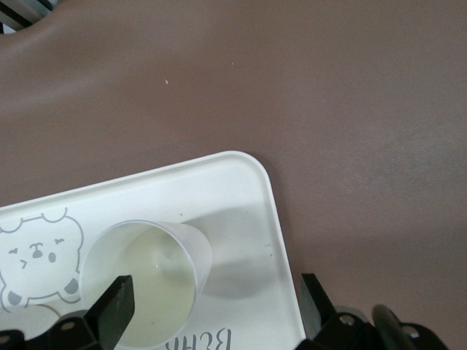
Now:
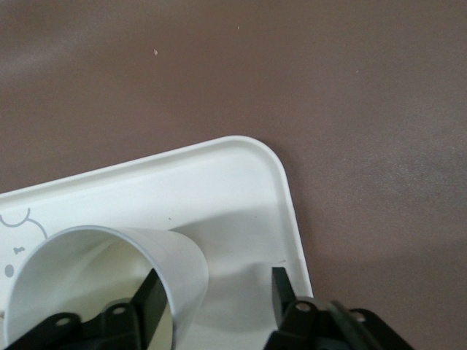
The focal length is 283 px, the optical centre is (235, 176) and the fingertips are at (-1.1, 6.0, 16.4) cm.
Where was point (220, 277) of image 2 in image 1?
[221, 258]
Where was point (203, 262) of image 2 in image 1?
[208, 247]
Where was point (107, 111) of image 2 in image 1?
[128, 129]
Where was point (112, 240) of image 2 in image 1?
[142, 230]
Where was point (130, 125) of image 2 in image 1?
[148, 141]
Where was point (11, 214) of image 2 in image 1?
[51, 212]
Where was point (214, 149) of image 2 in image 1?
[215, 160]
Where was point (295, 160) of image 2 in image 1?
[276, 168]
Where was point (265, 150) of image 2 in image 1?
[254, 162]
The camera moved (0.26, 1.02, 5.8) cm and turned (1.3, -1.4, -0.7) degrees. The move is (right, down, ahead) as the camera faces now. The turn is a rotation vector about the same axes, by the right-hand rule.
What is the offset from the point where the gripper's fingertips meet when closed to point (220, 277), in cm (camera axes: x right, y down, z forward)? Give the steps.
Match in image 1: (221, 258)
Lens distortion: small
Without the rotation = (221, 258) rotated by (-1.3, 1.4, 0.7) degrees = (227, 265)
Parallax in y = 265 - 277 = -12 px
Pixels from centre = 265 - 176 = 89 px
Depth = (focal length * move down - pixels from centre * move ahead) / parallax = (283 * 1.02 - 89 * 5.8) / (-12) = (288.66 - 516.2) / (-12) = -227.54 / (-12) = 19.0 cm
Right of the camera = (x - centre x) * depth / focal length = (220 - 235) * 19.0 / 283 = -1.0 cm
Down from the camera = (y - centre y) * depth / focal length = (277 - 176) * 19.0 / 283 = 6.8 cm
From the fingertips = (right, down, depth) - fingertips = (-1.0, 6.8, 19.0) - (-1.1, 6.0, 16.4) = (0.1, 0.8, 2.6) cm
Between the fingers? no
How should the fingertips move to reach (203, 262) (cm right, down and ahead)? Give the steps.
Match in image 1: (208, 247)
Lens distortion: small
Without the rotation = (208, 247) rotated by (-1.3, 1.4, 0.7) degrees = (214, 253)
Parallax in x = 214 - 203 = 11 px
Pixels from centre = 214 - 235 = -21 px
Depth = (focal length * move right - pixels from centre * move ahead) / parallax = (283 * 0.26 - (-21) * 5.8) / 11 = (73.58 - (-121.8)) / 11 = 195.38 / 11 = 17.8 cm
Right of the camera = (x - centre x) * depth / focal length = (203 - 235) * 17.8 / 283 = -2.0 cm
Down from the camera = (y - centre y) * depth / focal length = (262 - 176) * 17.8 / 283 = 5.4 cm
From the fingertips = (right, down, depth) - fingertips = (-2.0, 5.4, 17.8) - (-1.1, 6.0, 16.4) = (-0.9, -0.6, 1.4) cm
Between the fingers? maybe
